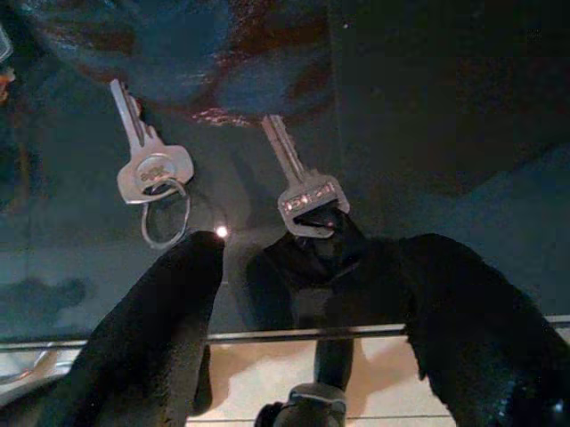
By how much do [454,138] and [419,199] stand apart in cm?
2.6

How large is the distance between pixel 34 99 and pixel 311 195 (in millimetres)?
142

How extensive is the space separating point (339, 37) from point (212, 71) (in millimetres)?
55

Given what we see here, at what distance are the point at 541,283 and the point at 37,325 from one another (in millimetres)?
186

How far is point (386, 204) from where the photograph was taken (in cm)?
12.5

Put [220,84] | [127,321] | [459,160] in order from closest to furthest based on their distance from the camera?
[127,321], [459,160], [220,84]

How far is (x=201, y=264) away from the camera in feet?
0.277

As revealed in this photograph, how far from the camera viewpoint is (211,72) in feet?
0.508

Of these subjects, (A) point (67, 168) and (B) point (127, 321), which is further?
(A) point (67, 168)

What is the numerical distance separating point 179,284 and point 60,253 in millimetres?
103

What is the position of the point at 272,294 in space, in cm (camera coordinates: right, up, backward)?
(-0.5, -3.0, -12.6)

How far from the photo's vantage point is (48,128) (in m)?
0.163

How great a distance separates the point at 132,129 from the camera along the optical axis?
14.6 centimetres

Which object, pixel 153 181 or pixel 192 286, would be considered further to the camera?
pixel 153 181

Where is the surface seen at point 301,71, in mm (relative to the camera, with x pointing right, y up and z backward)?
(6, 55, -145)

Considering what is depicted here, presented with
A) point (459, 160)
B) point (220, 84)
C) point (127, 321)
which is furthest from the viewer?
point (220, 84)

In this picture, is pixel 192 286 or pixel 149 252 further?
pixel 149 252

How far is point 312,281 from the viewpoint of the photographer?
4.63 inches

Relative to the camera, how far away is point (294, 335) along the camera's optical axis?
0.403 feet

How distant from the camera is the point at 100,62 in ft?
0.545

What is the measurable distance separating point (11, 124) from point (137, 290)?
14.8 centimetres

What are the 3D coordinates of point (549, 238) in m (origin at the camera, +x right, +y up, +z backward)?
(0.085, -0.010, -0.115)

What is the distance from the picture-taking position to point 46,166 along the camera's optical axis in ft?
0.522
